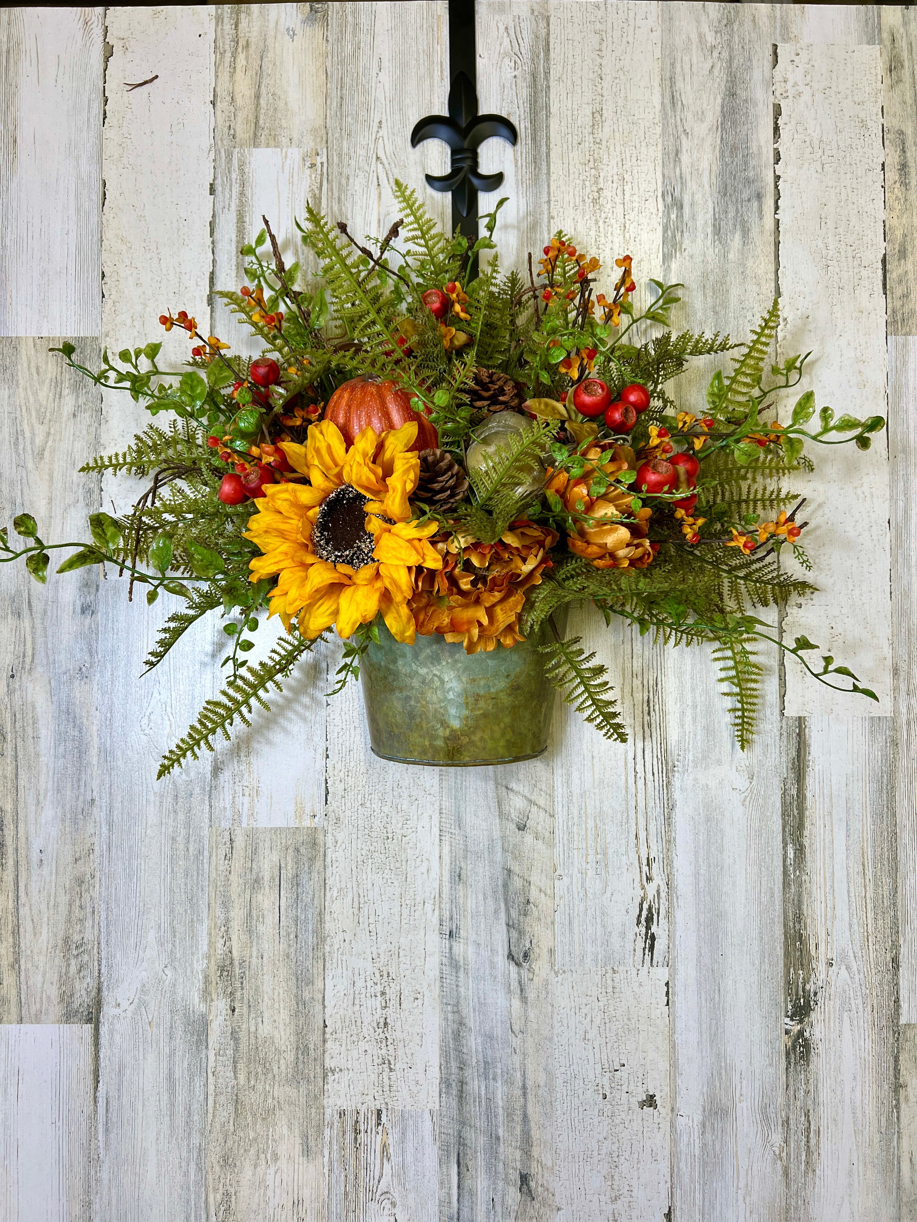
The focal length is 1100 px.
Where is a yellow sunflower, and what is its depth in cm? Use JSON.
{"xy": [344, 533], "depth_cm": 81.6}
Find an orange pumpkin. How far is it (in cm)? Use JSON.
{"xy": [377, 411], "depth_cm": 84.0}
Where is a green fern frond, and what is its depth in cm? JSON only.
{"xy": [236, 702], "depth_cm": 94.2}
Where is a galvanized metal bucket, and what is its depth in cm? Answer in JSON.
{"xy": [457, 702], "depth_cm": 91.5}
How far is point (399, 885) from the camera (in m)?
1.05
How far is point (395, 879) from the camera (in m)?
1.05
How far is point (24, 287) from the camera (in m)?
1.07
